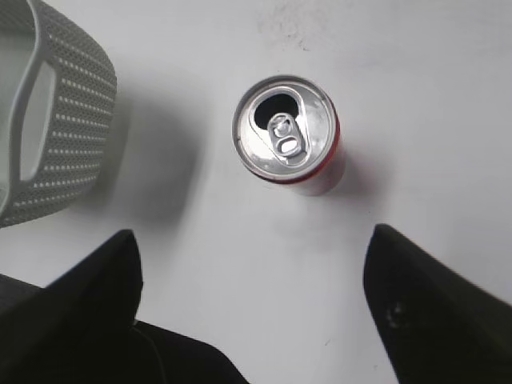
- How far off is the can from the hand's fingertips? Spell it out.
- Seventy-four millimetres.
